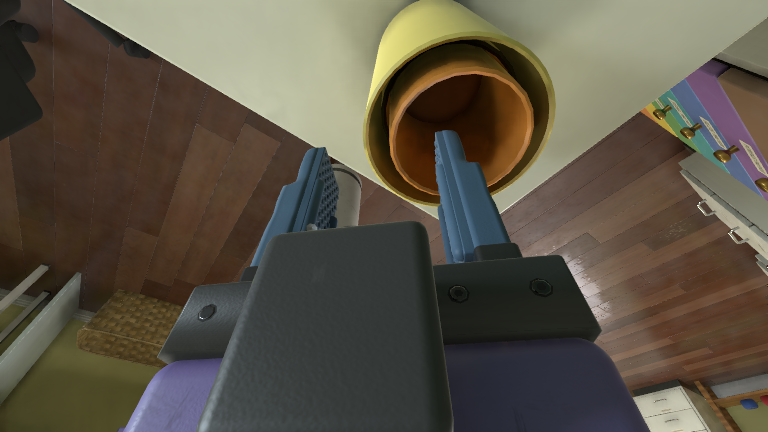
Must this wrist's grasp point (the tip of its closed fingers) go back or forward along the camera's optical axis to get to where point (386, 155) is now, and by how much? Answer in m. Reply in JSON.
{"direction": "forward", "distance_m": 0.045}

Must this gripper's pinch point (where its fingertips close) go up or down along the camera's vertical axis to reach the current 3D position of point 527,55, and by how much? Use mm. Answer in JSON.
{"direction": "up", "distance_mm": 44}

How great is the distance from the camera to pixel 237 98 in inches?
11.03

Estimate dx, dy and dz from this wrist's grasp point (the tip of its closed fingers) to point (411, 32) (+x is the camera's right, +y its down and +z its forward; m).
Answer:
(0.015, -0.069, 0.004)

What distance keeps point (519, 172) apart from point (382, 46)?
0.123 meters

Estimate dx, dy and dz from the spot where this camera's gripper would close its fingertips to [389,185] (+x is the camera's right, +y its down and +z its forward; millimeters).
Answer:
(4, 9, 29)

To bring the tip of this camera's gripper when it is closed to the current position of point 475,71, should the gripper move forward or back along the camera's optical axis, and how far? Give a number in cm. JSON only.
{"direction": "back", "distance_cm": 2.5}

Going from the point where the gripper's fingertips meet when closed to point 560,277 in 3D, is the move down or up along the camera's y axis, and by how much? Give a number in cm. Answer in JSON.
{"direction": "down", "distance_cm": 4.1}

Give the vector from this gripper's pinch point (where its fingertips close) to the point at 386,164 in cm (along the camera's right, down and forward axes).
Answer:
(0.2, -0.6, 3.8)

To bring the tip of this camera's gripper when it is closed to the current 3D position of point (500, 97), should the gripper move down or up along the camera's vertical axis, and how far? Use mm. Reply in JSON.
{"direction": "up", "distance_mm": 44}

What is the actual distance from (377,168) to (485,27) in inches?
3.39

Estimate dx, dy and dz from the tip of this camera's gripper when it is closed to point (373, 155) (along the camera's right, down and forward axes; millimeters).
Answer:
(-6, -8, 20)

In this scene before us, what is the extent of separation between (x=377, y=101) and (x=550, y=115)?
0.371ft

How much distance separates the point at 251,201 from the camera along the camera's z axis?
1.365 meters

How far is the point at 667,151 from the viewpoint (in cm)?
117.8

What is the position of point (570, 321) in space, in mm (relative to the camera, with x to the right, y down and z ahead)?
(37, 21, 60)

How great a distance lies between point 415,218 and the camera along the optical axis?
143.1 cm

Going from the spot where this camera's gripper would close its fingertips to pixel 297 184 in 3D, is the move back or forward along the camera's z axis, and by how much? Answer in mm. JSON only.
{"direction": "back", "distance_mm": 29}

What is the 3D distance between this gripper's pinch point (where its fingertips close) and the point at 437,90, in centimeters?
10.0

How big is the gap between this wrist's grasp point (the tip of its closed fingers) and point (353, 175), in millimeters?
540
